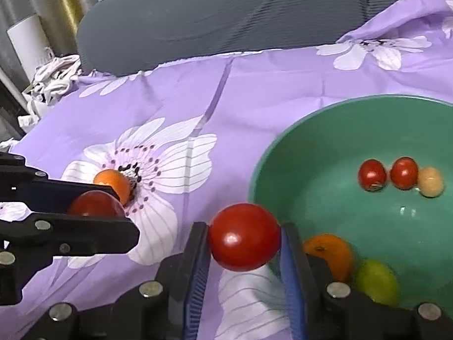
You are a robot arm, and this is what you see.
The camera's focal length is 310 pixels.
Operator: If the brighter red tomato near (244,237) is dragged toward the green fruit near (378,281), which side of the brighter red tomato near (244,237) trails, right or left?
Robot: left
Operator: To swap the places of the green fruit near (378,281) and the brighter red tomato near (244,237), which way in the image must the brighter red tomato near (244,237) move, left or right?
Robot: right
